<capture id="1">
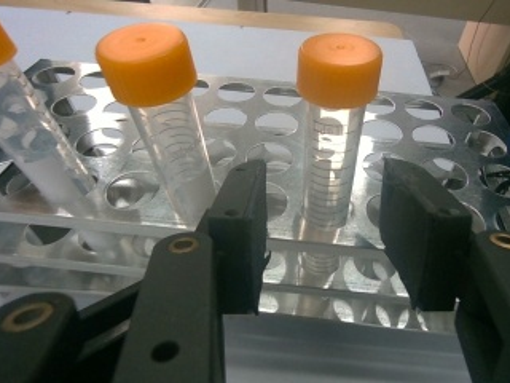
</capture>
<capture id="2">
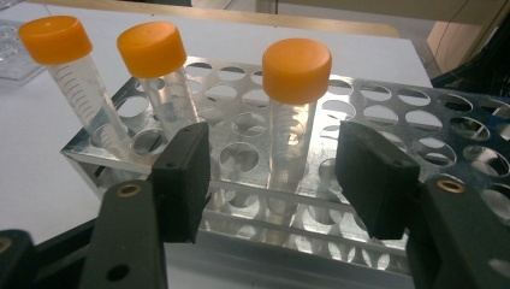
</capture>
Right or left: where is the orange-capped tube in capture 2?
Left.
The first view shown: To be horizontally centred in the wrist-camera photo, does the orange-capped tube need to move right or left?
Left.
